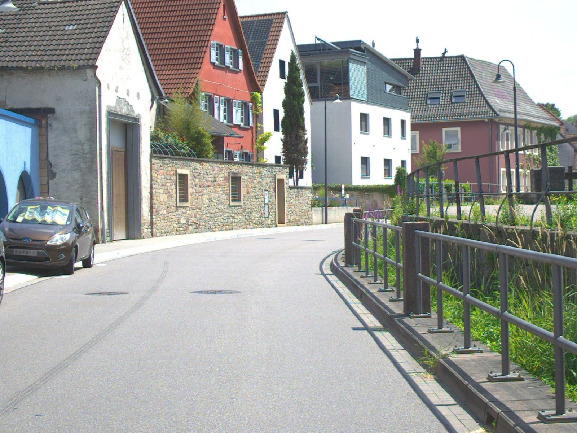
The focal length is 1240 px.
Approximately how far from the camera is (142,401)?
9.27 metres

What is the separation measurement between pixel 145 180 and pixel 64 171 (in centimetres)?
475

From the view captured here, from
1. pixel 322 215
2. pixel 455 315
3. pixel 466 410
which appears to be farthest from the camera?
pixel 322 215

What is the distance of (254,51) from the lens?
199 ft

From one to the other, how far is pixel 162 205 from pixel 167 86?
8852mm

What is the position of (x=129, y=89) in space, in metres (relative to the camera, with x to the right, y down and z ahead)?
(-5.27, -4.18, 41.06)

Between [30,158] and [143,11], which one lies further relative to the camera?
[143,11]

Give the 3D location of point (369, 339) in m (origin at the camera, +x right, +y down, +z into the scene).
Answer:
(0.90, 1.36, 13.78)

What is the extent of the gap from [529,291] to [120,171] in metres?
28.4

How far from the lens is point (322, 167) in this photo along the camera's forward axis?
70172 mm

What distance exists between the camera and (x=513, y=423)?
788 centimetres

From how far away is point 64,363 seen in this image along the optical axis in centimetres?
1158

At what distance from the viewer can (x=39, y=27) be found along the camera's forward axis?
134 feet

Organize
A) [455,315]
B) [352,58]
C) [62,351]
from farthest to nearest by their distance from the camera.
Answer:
[352,58] → [455,315] → [62,351]

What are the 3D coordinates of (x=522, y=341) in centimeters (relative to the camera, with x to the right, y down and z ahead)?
(193, 103, 1019)

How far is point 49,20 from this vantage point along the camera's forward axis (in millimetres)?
41123

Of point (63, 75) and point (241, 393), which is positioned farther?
point (63, 75)

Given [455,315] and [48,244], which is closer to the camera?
[455,315]

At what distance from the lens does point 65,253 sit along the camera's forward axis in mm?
24302

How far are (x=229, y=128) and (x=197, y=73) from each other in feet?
12.2

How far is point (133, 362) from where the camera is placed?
11728 millimetres

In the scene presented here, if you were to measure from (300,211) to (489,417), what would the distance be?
50.1m

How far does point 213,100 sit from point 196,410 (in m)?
41.9
